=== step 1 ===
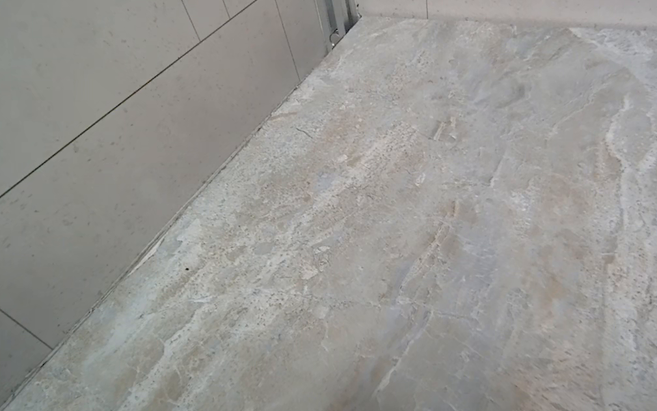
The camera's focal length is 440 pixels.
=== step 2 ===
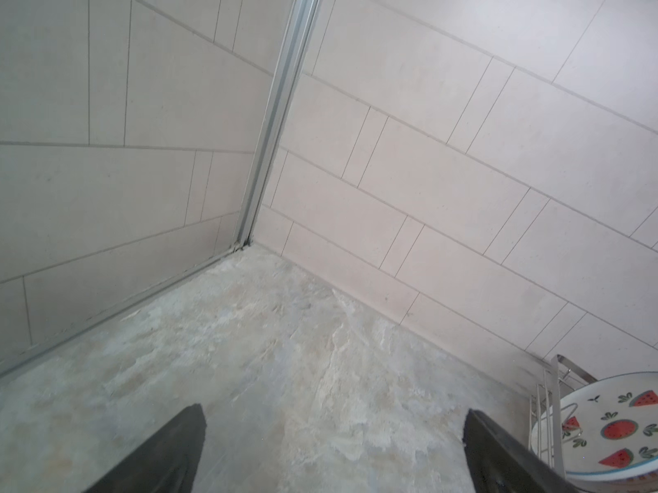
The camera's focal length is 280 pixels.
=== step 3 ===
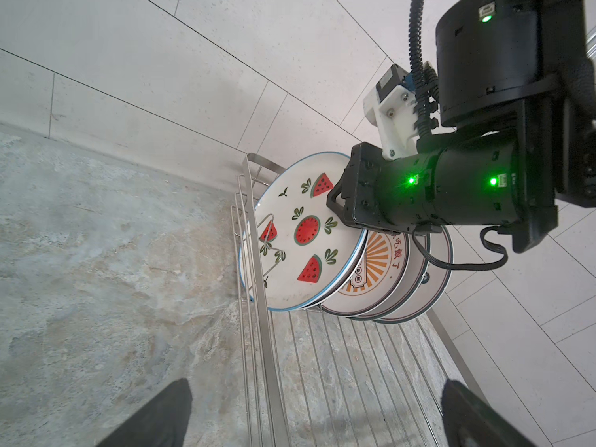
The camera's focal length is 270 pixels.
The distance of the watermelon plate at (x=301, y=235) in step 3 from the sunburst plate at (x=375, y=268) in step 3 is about 5.1 in.
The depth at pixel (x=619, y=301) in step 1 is 7.0 in.
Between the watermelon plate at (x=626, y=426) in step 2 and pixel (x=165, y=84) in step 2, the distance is 27.5 in.
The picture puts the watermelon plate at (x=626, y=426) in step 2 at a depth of 13.3 in.
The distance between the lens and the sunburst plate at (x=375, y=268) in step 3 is 15.1 in.
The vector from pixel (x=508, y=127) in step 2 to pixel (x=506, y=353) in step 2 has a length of 16.3 in.
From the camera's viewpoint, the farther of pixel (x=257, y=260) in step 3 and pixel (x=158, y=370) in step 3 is pixel (x=257, y=260) in step 3.
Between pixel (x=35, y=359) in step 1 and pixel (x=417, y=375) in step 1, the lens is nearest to pixel (x=417, y=375) in step 1.
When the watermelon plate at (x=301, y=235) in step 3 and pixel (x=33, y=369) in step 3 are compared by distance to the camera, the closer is pixel (x=33, y=369) in step 3.
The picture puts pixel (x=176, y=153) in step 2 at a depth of 15.4 in.
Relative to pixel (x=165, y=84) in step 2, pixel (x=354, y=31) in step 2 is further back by 6.2 in.
